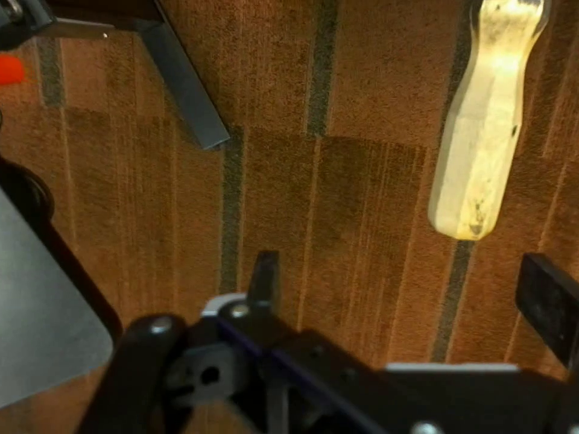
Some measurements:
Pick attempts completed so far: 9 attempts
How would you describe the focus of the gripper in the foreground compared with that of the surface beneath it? The gripper in the foreground appears somewhat blurred, whereas the surface beneath it is in sharper focus.
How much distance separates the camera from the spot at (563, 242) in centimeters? 115.0 centimetres
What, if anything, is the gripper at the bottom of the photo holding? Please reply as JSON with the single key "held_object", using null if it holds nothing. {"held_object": null}
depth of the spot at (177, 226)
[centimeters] 117.6 centimetres
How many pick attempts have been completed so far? So far, 9 attempts have been completed.
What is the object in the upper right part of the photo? A pale wooden tool handle
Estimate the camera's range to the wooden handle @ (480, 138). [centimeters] 21.2 centimetres
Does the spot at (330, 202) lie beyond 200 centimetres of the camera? No
